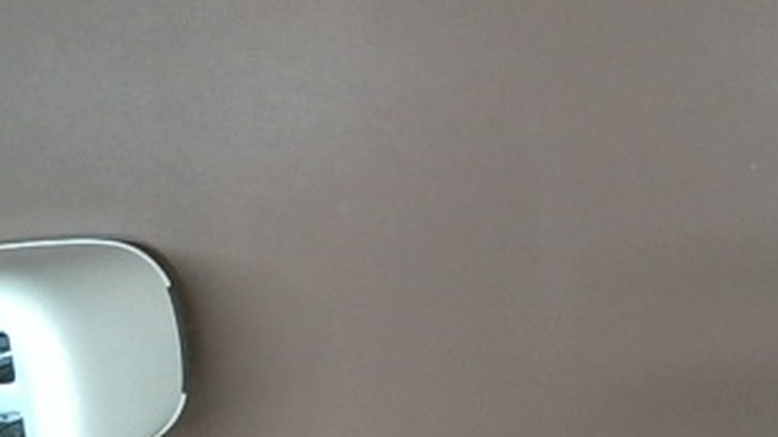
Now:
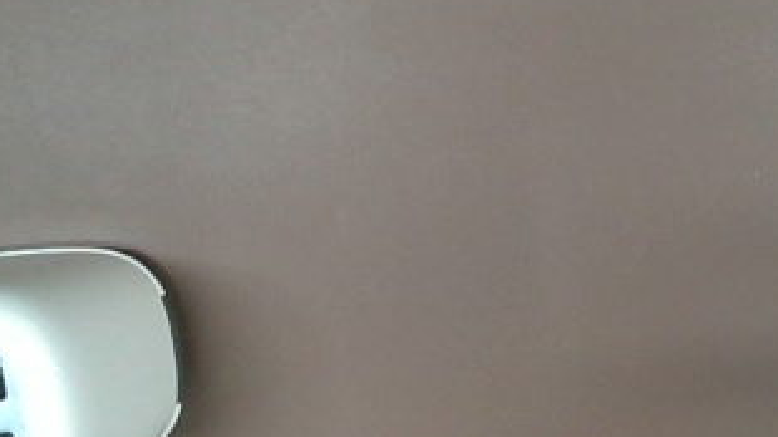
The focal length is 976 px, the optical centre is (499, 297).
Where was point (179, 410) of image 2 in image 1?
[184, 399]
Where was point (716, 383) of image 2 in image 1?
[714, 373]
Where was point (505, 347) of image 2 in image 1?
[506, 338]
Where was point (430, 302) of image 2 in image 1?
[431, 293]
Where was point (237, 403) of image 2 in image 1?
[241, 393]
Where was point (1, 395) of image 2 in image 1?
[10, 378]
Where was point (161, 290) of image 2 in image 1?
[167, 280]
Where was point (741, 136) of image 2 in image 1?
[737, 129]
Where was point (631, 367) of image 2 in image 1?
[629, 358]
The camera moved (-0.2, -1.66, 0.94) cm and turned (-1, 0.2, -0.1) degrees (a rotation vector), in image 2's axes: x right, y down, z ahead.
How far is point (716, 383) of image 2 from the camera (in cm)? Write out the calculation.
In image 1: (714, 373)
Lens distortion: small
Without the rotation = (714, 373) rotated by (1, -0.2, 0.1) degrees = (710, 356)
Shift in y = 356 - 383 = -27 px
Pixels from centre = 356 - 297 = 59 px
Depth = (focal length * move down - pixels from centre * move ahead) / shift = (976 * (-1.66) - 59 * 0.94) / (-27) = (-1620.16 - 55.46) / (-27) = -1675.62 / (-27) = 62.1 cm
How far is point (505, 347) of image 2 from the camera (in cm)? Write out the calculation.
In image 1: (506, 338)
Lens distortion: small
Without the rotation = (506, 338) rotated by (1, -0.2, 0.1) degrees = (503, 321)
Shift in y = 321 - 347 = -26 px
Pixels from centre = 321 - 297 = 24 px
Depth = (focal length * move down - pixels from centre * move ahead) / shift = (976 * (-1.66) - 24 * 0.94) / (-26) = (-1620.16 - 22.56) / (-26) = -1642.72 / (-26) = 63.2 cm
